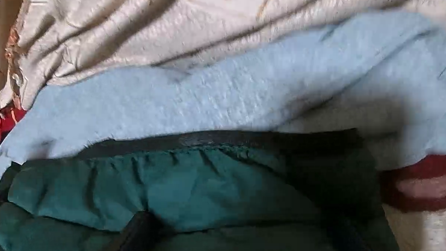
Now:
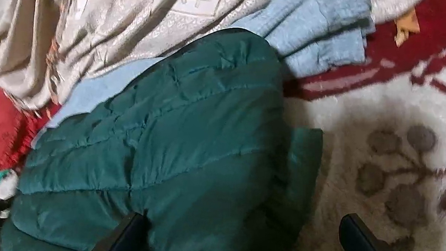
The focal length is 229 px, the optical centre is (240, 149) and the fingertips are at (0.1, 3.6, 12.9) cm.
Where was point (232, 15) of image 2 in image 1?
[285, 25]
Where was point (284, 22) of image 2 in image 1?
[381, 71]
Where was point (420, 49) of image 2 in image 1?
out of view
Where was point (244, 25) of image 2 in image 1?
[313, 53]
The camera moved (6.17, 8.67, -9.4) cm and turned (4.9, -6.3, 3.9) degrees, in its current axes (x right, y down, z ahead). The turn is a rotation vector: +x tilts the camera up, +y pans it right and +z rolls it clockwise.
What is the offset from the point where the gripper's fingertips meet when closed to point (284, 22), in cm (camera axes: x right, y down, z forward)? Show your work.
In image 1: (381, 71)
Lens distortion: too large to triangulate
Depth by eye ≈ 21.3 cm
Right of the camera ≈ 4.7 cm
Down from the camera ≈ -13.6 cm
Offset = (right, down, depth) - fingertips = (4.7, -13.6, 21.3) - (0.1, 3.6, 12.9) = (4.6, -17.2, 8.4) cm
Would closing now pinch that exact spot? no
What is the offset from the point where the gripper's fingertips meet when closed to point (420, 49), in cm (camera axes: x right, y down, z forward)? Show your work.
In image 1: out of view, so can't triangulate
Depth by eye ≈ 17.7 cm
Right of the camera ≈ 20.2 cm
Down from the camera ≈ -11.3 cm
Offset = (right, down, depth) - fingertips = (20.2, -11.3, 17.7) - (0.1, 3.6, 12.9) = (20.1, -14.9, 4.8) cm
Would closing now pinch that exact spot? no
